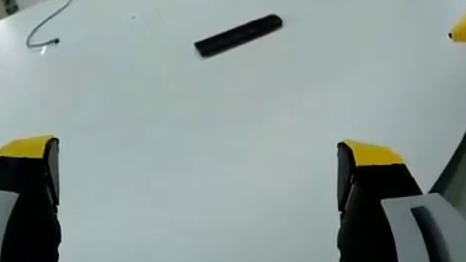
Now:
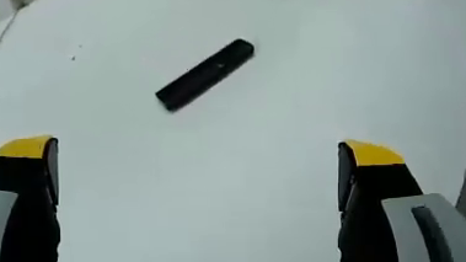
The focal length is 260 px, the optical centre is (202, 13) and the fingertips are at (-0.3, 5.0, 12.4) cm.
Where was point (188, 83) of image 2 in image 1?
[223, 39]
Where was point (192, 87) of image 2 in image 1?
[225, 42]
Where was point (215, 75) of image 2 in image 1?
[246, 36]
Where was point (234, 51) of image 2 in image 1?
[265, 22]
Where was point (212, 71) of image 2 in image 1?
[244, 34]
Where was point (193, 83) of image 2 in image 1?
[227, 39]
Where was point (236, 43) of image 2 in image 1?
[269, 17]
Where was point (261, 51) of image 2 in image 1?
[288, 25]
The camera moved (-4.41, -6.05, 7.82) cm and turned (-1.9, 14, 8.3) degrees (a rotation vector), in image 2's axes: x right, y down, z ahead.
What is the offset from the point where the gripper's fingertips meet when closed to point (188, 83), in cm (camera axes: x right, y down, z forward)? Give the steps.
Match in image 1: (223, 39)
Lens distortion: small
With the camera's turn undone = (223, 39) rotated by (1.9, -14, -8.3) degrees = (162, 32)
Disparity in y = 32 − 83 = -51 px
Pixels from centre = 32 − 13 = 19 px
Depth = (focal length × move down − pixels from centre × move ahead) / disparity = (260 × (-6.05) − 19 × 7.82) / (-51) = (-1573 − 148.58) / (-51) = -1721.58 / (-51) = 33.8 cm
Right of the camera ≈ -1.8 cm
Down from the camera ≈ 9.3 cm
From the fingertips = (right, down, depth) − fingertips = (-1.8, 9.3, 33.8) − (-0.3, 5.0, 12.4) = (-1.5, 4.3, 21.4) cm
Would the fingertips close on that exact spot? no
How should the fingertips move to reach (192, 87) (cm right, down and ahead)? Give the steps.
Match in image 1: (225, 42)
Lens distortion: small
With the camera's turn undone = (225, 42) rotated by (1.9, -14, -8.3) degrees = (165, 34)
Disparity in y = 34 − 87 = -53 px
Pixels from centre = 34 − 13 = 21 px
Depth = (focal length × move down − pixels from centre × move ahead) / disparity = (260 × (-6.05) − 21 × 7.82) / (-53) = (-1573 − 164.22) / (-53) = -1737.22 / (-53) = 32.8 cm
Right of the camera ≈ -1.3 cm
Down from the camera ≈ 9.7 cm
From the fingertips = (right, down, depth) − fingertips = (-1.3, 9.7, 32.8) − (-0.3, 5.0, 12.4) = (-1.0, 4.7, 20.4) cm
Would the fingertips close on that exact spot? no
